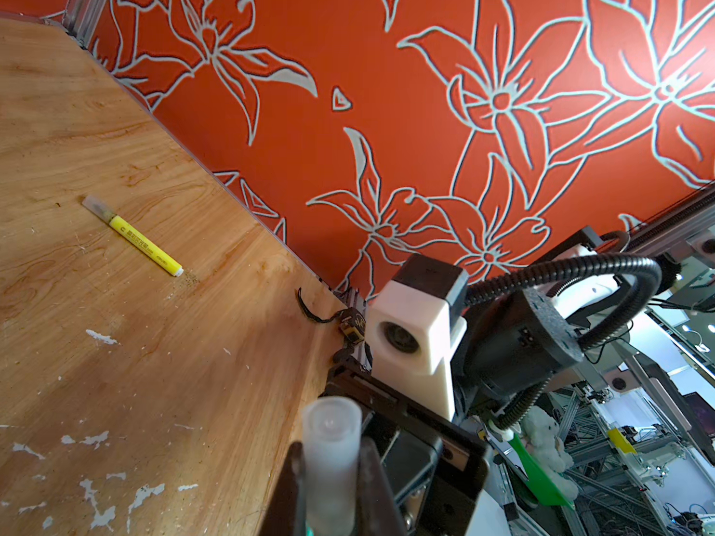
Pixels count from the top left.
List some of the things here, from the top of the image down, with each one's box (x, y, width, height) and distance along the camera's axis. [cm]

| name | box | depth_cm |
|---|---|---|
| yellow highlighter pen | [82, 196, 102, 80] | 38.8 |
| white plush toy | [520, 406, 59, 95] | 118.2 |

